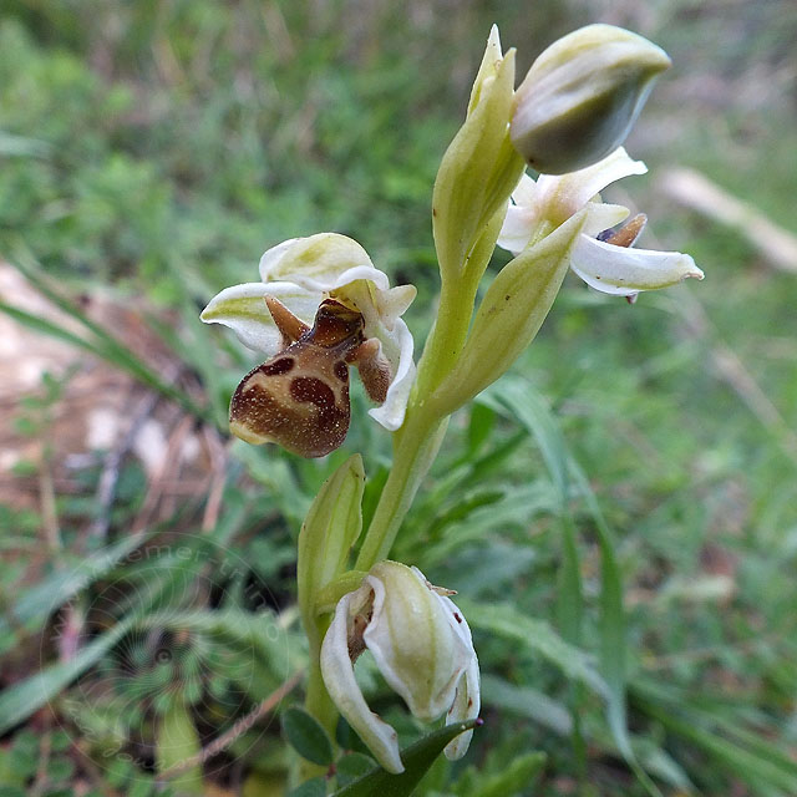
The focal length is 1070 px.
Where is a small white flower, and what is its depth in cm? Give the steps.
Pixel: (308, 290)
Edges: (226, 288), (412, 345)
Size in pixels = √((412 - 226)² + (345 - 288)²) = 195 px
True size ≈ 2.1 cm
Distance from the camera = focal length · true size / size in pixels = 1070 · 2.1 / 195 = 11.5 cm
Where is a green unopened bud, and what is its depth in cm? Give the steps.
Pixel: (583, 97)
Edges: (524, 157), (641, 37)
Size in pixels = √((641 - 524)² + (157 - 37)²) = 168 px
True size ≈ 1.6 cm
Distance from the camera = focal length · true size / size in pixels = 1070 · 1.6 / 168 = 10.2 cm
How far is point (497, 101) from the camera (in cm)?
10.5
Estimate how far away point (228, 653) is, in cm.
15.8
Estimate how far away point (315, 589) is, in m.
0.12
